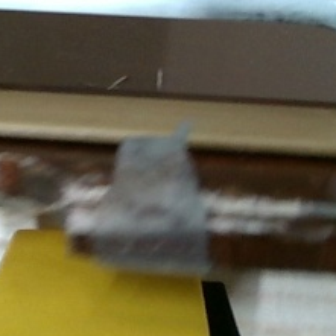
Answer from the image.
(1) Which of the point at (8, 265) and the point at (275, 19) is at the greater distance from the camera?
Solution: The point at (8, 265).
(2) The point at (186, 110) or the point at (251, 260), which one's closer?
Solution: The point at (251, 260).
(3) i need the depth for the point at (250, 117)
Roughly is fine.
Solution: About 0.13 metres.
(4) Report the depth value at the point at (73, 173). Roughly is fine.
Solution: About 0.11 metres.
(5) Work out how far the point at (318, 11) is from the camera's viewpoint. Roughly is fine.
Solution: About 0.11 metres.
